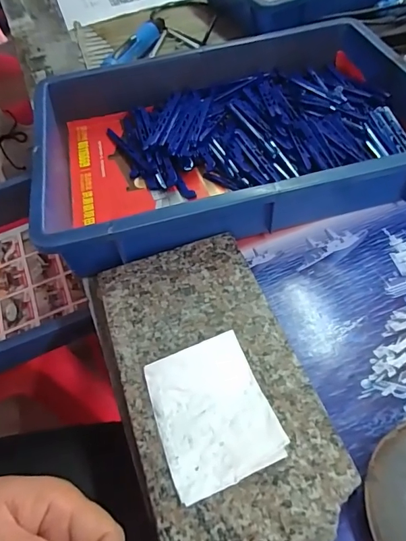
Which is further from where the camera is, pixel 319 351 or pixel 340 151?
pixel 340 151

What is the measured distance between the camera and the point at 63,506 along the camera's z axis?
24.3cm

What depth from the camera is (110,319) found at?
359 mm

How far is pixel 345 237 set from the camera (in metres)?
0.420

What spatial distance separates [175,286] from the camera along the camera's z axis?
14.65 inches

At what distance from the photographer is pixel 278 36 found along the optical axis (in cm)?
53.6

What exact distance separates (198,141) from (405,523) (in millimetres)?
400

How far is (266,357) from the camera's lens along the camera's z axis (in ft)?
1.073

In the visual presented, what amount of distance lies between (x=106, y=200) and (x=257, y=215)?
19.4 centimetres

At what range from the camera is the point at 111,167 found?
50.6cm

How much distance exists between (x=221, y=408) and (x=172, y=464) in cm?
4.9

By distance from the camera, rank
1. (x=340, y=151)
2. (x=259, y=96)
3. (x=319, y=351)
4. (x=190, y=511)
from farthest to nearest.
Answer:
(x=259, y=96) → (x=340, y=151) → (x=319, y=351) → (x=190, y=511)

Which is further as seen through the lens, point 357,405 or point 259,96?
point 259,96

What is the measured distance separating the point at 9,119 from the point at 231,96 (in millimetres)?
695

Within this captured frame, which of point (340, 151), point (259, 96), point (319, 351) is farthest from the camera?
point (259, 96)

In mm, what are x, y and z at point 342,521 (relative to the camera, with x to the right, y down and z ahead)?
(90, 160, 284)

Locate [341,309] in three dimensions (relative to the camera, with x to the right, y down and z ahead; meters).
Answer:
(0.123, 0.033, 0.373)

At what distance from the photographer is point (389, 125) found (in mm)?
470

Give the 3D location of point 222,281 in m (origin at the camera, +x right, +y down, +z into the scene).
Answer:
(0.017, 0.008, 0.370)

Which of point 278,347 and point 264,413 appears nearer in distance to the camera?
point 264,413

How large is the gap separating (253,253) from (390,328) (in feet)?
0.455

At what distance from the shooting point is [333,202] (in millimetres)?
405

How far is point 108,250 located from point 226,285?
111 millimetres
